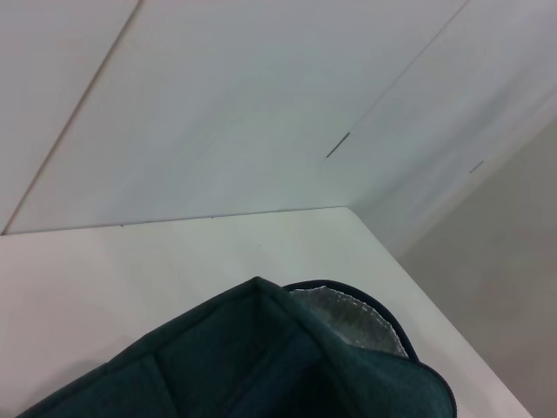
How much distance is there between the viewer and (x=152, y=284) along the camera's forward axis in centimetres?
47.0

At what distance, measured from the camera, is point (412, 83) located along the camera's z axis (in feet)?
2.120

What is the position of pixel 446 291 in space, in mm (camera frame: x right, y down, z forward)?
(559, 258, 1717)

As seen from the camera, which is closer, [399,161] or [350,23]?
[350,23]

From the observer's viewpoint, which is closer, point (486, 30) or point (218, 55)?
point (218, 55)

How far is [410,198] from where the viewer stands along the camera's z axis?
115.3 cm

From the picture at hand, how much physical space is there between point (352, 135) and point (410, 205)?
595 mm

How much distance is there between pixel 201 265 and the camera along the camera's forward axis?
1.753 feet

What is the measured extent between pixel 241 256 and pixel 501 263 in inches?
50.47

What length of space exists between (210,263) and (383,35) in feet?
0.926

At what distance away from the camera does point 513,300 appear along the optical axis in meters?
1.631

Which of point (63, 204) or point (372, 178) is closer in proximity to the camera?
point (63, 204)

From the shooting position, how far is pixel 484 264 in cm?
165.9

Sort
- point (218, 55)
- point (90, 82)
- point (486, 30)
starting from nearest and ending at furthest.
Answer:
point (90, 82) → point (218, 55) → point (486, 30)

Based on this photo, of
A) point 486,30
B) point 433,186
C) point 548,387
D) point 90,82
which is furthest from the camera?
point 548,387

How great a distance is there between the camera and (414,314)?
78.0 centimetres

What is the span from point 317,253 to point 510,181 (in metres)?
1.124

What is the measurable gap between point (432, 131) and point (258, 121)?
0.451 m

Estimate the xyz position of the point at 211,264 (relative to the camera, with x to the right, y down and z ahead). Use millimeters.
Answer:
(-64, 55, 545)

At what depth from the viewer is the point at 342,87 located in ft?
1.779

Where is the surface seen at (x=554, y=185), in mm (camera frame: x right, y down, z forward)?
(820, -74, 1560)

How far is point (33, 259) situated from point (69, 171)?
0.075 metres

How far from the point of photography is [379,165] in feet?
2.728
